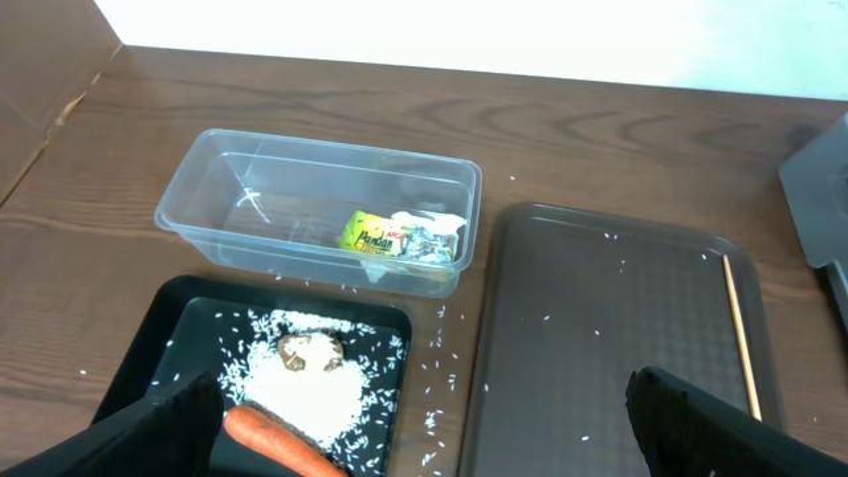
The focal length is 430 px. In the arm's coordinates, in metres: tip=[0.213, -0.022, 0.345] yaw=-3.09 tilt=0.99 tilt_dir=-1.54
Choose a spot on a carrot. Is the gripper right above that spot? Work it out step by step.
Carrot: at (255, 431)
Spot straight below the gripper: (414, 467)
Error right in the picture ≈ -0.148 m
Error up in the picture ≈ 0.027 m
Picture right, in the arm's axes = (cos(yaw), sin(yaw)) = (cos(-3.09), sin(-3.09)) = (-0.999, -0.052)
Picture up, in the arm's axes = (-sin(yaw), cos(yaw)) = (0.052, -0.999)
Move = error right · picture right + error up · picture up = -0.148 · (-0.999, -0.052) + 0.027 · (0.052, -0.999) = (0.149, -0.019) m
Goal = tip + move = (0.213, -0.022) + (0.149, -0.019) = (0.362, -0.041) m
Distance to move = √(0.149² + (-0.019)²) = 0.150 m
Lined up (within 0.02 m)? 0.150 ≥ 0.02, so no
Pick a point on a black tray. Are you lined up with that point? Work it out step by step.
Black tray: at (554, 369)
Spot straight below the gripper: (414, 467)
Error right in the picture ≈ 0.143 m
Error up in the picture ≈ 0.091 m
Picture right, in the arm's axes = (cos(yaw), sin(yaw)) = (cos(-3.09), sin(-3.09)) = (-0.999, -0.052)
Picture up, in the arm's axes = (-sin(yaw), cos(yaw)) = (0.052, -0.999)
Move = error right · picture right + error up · picture up = 0.143 · (-0.999, -0.052) + 0.091 · (0.052, -0.999) = (-0.138, -0.098) m
Goal = tip + move = (0.213, -0.022) + (-0.138, -0.098) = (0.075, -0.120) m
Distance to move = √((-0.138)² + (-0.098)²) = 0.169 m
Lined up (within 0.02 m)? 0.169 ≥ 0.02, so no
